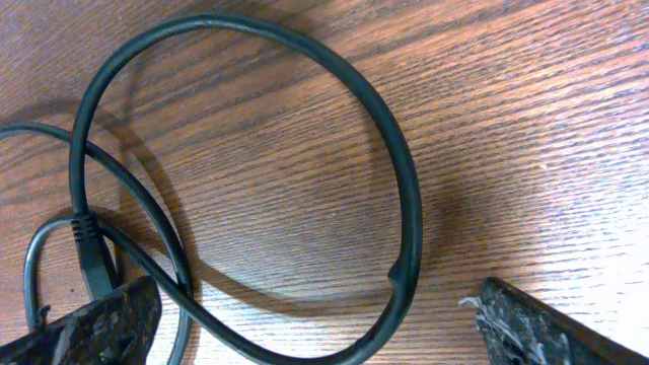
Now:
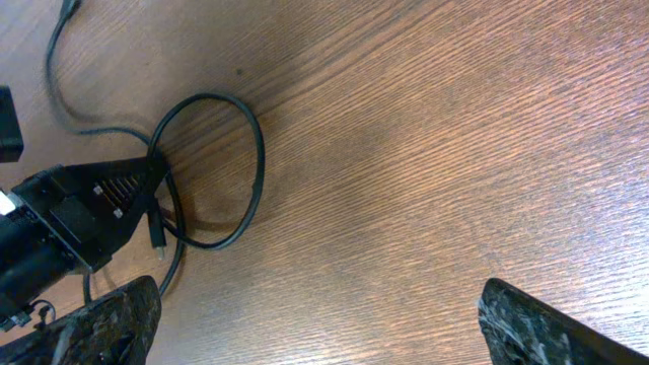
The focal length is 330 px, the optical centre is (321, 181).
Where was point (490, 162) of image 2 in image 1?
out of view
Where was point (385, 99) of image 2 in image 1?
out of view
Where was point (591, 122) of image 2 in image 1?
out of view
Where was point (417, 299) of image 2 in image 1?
out of view
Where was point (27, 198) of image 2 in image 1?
moved
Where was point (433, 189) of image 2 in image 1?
out of view
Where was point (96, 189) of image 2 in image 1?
moved
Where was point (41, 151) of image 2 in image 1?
out of view
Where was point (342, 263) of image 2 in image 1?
out of view
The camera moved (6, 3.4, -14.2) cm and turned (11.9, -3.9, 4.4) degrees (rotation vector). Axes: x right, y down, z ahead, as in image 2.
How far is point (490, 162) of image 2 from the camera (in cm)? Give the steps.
Same point in image 1: out of view, so can't triangulate
Depth ≈ 18.3 cm
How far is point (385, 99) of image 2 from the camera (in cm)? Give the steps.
Same point in image 1: out of view, so can't triangulate
Depth ≈ 21.0 cm
